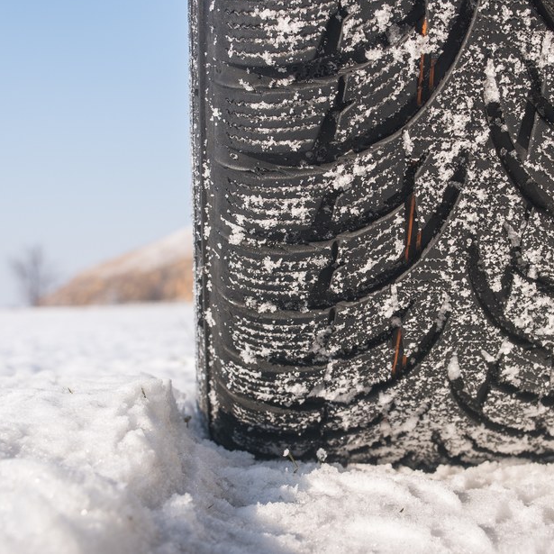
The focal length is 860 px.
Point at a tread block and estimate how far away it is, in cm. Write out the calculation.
Position in the image: (275, 26)
Edge pixels: (216, 44), (336, 12)
Span in pixels = √((336 - 216)² + (44 - 12)²) = 124 px
True span ≈ 5.0 cm
Distance = focal length · true span / span in pixels = 860 · 5.0 / 124 = 34.7 cm
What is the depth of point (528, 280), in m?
0.374
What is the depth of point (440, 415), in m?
0.407
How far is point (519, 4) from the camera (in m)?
0.339
